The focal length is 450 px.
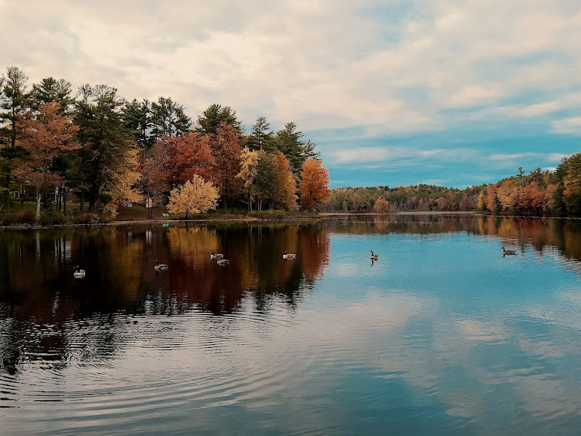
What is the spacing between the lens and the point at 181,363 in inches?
501

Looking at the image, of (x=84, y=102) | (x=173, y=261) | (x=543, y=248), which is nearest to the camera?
(x=173, y=261)

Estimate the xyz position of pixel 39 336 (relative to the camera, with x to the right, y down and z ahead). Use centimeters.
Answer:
(-808, 379, 1518)

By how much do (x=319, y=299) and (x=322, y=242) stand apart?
28.4m

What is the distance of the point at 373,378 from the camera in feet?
38.5

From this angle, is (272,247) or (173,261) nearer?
(173,261)

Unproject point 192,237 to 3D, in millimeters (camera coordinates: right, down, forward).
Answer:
(-11085, 2200, 52100)

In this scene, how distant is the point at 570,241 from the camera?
156ft

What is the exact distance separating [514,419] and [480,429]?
932 millimetres

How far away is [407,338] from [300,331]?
3.59m

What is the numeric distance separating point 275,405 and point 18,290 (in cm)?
1784

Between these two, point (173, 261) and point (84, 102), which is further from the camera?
point (84, 102)

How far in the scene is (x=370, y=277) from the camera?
27.2 m

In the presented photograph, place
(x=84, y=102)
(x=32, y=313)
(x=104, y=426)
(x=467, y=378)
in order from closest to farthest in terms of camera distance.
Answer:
(x=104, y=426), (x=467, y=378), (x=32, y=313), (x=84, y=102)

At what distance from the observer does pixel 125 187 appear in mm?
76802

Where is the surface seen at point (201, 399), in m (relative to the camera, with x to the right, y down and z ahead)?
(-1.98, 4.06, 10.46)

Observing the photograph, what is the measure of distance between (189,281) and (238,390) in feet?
49.7

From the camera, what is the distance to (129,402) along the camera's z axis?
10.4 meters

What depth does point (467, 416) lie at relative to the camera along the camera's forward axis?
966 cm

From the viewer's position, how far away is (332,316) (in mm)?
17745

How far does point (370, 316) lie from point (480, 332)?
4106mm

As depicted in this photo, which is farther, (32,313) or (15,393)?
(32,313)

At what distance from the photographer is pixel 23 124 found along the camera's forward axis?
63.8 m
